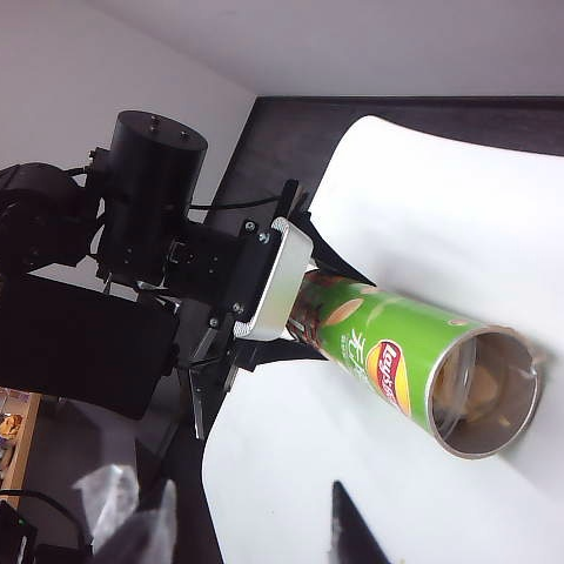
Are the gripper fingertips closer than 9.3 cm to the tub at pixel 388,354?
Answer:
no
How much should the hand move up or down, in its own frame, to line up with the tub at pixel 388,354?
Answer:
10.8 cm down
